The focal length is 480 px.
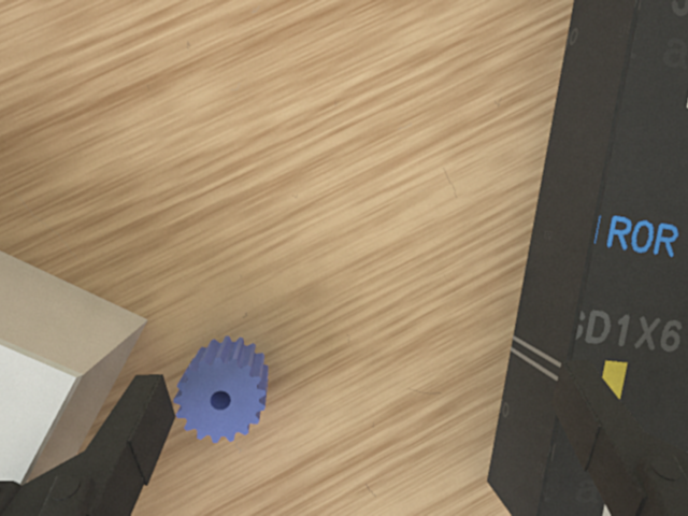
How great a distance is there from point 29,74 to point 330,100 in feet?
0.283

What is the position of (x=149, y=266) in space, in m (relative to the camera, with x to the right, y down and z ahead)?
(-0.060, 0.002, 0.149)

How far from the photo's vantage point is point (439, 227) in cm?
15.8

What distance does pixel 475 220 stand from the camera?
160 millimetres

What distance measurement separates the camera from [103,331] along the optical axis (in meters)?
0.127

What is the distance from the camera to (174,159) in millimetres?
146

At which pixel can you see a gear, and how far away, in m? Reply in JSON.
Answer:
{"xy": [229, 378], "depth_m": 0.134}

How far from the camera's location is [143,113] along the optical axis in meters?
0.144

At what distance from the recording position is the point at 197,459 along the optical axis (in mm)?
158

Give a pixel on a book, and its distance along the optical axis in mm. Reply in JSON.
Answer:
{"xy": [664, 246], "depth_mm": 133}

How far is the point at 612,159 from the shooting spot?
128mm

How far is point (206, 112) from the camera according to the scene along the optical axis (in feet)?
0.478

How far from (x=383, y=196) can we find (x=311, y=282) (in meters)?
0.036

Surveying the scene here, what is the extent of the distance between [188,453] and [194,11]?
0.137 m

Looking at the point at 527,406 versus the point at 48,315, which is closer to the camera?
the point at 48,315

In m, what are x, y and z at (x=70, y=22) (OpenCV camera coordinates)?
(-0.078, -0.067, 0.139)

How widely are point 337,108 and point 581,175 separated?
76 mm

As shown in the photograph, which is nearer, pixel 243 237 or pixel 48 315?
pixel 48 315
